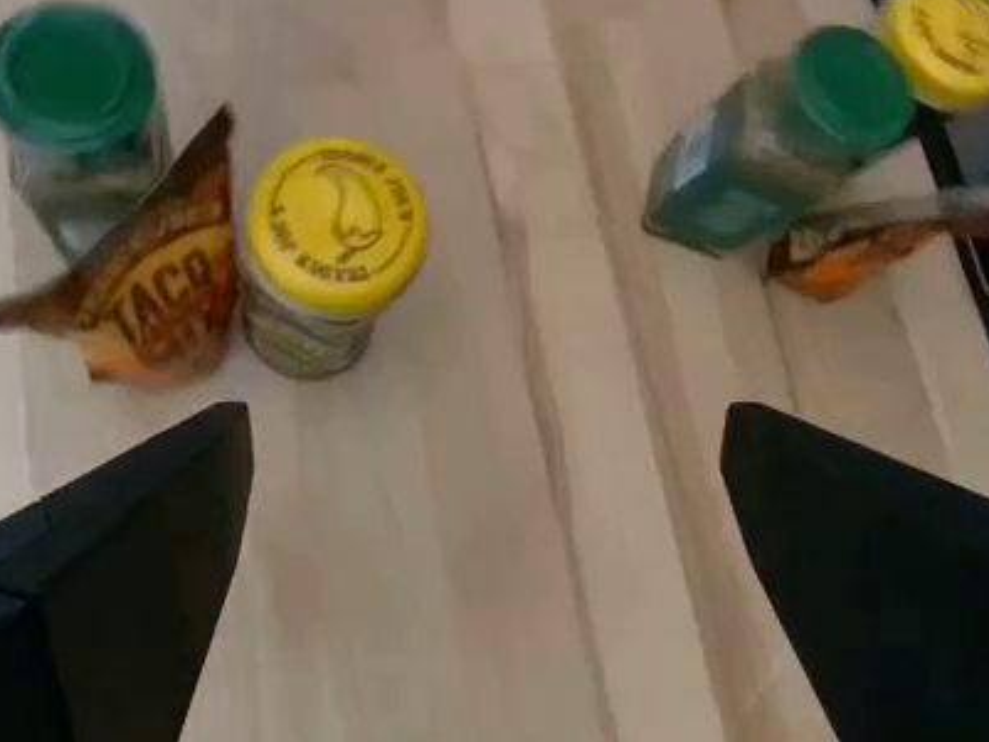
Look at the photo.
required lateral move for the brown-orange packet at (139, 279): left
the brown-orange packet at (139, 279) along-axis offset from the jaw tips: 104mm
